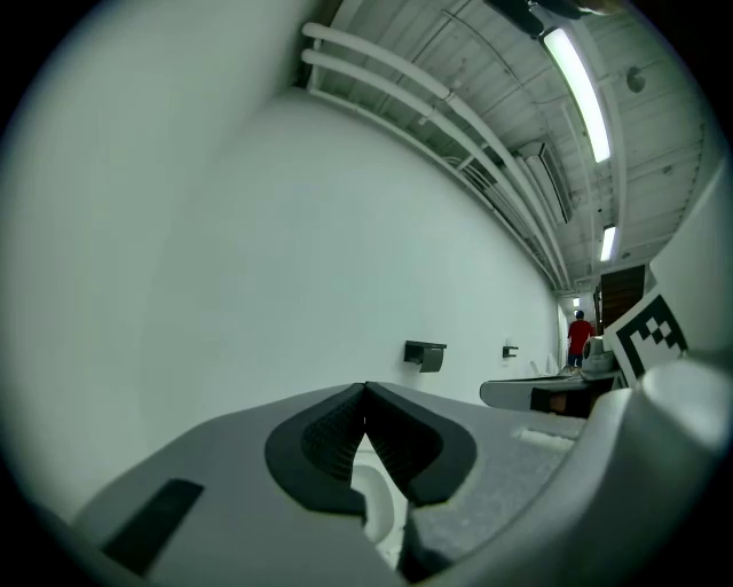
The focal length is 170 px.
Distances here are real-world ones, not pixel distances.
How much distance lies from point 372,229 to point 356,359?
58.9cm

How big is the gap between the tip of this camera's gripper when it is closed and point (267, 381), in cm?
58.0

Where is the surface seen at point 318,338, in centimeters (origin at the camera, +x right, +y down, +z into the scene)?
(-17.1, 16.2, 61.4)

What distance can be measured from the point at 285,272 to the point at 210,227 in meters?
0.346

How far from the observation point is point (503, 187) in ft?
3.956

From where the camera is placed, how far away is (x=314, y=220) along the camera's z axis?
675 millimetres

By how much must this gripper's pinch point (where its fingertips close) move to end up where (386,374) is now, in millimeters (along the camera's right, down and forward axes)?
(84, 293, 602)

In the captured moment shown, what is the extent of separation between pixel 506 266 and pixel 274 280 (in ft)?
6.664

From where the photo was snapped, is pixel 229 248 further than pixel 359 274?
No

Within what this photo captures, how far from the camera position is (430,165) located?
3.835 ft

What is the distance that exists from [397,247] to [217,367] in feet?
2.983

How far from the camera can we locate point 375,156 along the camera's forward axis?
90.6 centimetres

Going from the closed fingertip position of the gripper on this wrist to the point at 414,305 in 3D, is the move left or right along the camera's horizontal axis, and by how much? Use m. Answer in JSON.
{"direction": "right", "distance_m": 0.232}

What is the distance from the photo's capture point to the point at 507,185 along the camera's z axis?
1161 millimetres

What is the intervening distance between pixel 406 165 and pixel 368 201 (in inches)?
21.17

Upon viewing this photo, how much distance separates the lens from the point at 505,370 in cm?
121.3

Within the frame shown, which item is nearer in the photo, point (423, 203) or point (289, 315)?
point (289, 315)

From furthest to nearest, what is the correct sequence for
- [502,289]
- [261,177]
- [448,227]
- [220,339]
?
[502,289] → [448,227] → [261,177] → [220,339]

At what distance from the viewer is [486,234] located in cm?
137.9

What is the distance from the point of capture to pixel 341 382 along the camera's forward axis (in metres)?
0.623

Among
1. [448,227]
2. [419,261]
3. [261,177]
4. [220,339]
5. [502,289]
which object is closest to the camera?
[220,339]

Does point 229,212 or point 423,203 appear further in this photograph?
point 423,203

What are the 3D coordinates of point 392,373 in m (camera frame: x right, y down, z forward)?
(0.119, 0.348, 0.725)

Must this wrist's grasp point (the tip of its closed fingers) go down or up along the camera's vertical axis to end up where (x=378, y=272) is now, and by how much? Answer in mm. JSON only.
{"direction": "up", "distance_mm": 155}

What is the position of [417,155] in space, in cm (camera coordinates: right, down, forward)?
(41.3, -110.8, 112.4)

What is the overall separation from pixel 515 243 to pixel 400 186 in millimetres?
1991

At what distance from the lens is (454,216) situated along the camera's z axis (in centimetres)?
115.8
